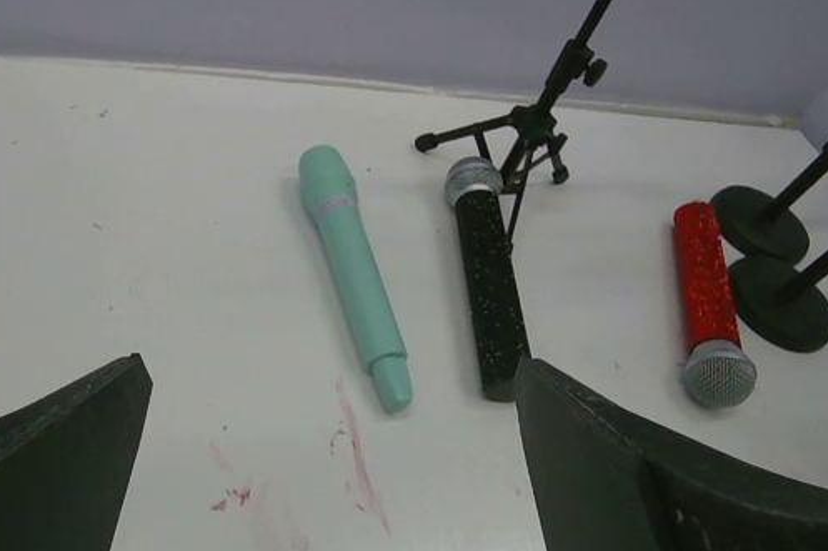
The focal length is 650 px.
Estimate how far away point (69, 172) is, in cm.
51.9
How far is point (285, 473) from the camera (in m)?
0.41
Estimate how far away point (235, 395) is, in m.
0.44
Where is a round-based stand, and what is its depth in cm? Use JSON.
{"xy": [798, 323], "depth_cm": 60.5}
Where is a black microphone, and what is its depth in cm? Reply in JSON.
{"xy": [473, 182], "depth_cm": 56.7}
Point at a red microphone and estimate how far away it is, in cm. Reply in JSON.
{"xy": [717, 373], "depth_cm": 50.5}
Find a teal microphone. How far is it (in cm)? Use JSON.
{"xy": [329, 187], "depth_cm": 52.0}
